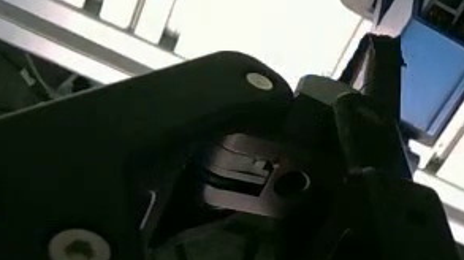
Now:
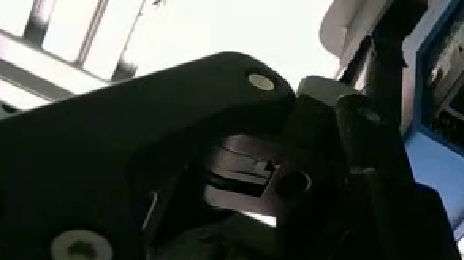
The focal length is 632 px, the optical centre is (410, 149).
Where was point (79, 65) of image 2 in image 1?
[131, 31]
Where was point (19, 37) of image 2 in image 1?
[80, 8]
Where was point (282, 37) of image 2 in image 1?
out of view
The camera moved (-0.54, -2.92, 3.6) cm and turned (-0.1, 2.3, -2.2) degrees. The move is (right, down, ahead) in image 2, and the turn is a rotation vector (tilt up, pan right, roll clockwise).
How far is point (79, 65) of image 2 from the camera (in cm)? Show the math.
In image 1: (131, 31)
Lens distortion: small
Without the rotation = (131, 31) rotated by (0.1, -2.3, 2.2) degrees = (105, 16)
Parallax in y = 16 − 65 = -49 px
Pixels from centre = 16 − 149 = -133 px
Depth = (focal length × move down − pixels from centre × move ahead) / parallax = (632 × (-2.92) − (-133) × 3.6) / (-49) = (-1845.44 − (-478.8)) / (-49) = -1366.64 / (-49) = 27.9 cm
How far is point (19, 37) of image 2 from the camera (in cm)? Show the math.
In image 1: (80, 8)
Lens distortion: too large to triangulate
Estimated depth ≈ 27.6 cm
